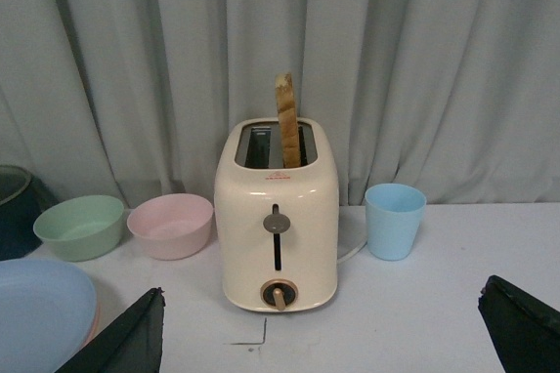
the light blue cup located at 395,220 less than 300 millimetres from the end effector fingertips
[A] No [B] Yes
[A] No
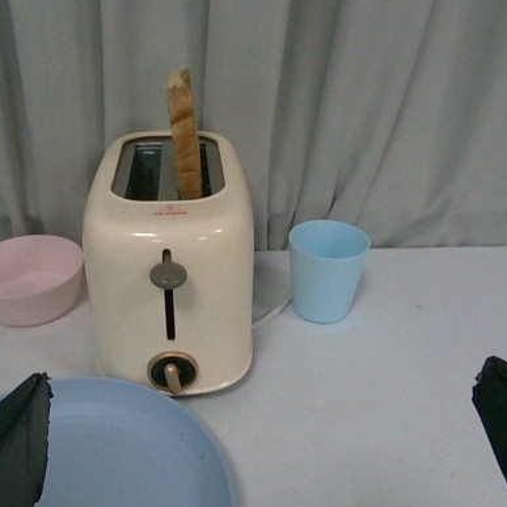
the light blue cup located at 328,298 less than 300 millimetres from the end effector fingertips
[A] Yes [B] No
[B] No
